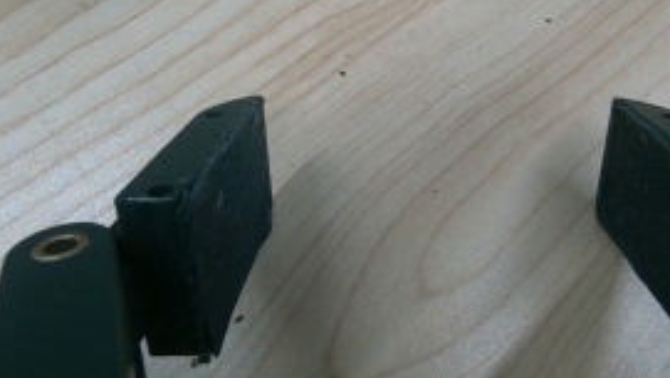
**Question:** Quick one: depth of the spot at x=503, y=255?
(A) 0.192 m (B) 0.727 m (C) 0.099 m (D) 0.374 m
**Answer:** C

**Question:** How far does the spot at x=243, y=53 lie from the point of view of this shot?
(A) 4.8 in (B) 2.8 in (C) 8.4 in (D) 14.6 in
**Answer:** A

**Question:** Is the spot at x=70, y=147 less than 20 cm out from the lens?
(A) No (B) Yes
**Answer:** B

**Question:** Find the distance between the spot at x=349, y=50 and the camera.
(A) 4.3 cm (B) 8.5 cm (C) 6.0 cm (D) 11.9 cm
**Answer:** D

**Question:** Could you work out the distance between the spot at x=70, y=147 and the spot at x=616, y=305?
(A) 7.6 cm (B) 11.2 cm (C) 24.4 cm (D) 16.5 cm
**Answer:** B

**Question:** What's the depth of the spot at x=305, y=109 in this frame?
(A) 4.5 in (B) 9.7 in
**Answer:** A

